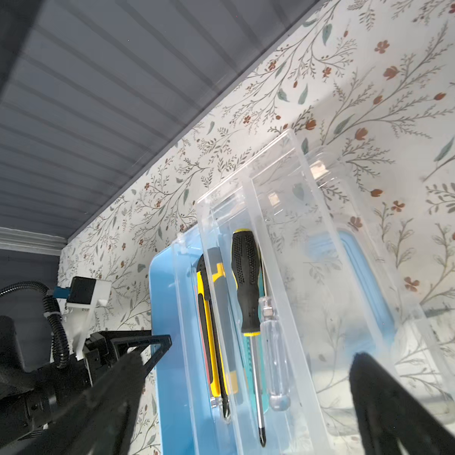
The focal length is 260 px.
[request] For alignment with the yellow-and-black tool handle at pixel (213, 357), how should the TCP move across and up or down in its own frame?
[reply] Left by 4 cm, down by 19 cm
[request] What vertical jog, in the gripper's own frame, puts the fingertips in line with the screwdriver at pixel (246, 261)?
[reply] Down by 8 cm
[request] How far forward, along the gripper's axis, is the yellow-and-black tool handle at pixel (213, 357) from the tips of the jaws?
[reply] Roughly 15 cm
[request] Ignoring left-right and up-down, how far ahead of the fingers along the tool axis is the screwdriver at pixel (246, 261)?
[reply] Roughly 17 cm
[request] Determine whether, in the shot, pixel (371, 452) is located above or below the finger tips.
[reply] Below
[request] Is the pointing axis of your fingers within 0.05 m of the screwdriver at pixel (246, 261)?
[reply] No
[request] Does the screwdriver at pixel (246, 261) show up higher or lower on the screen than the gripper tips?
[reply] Higher
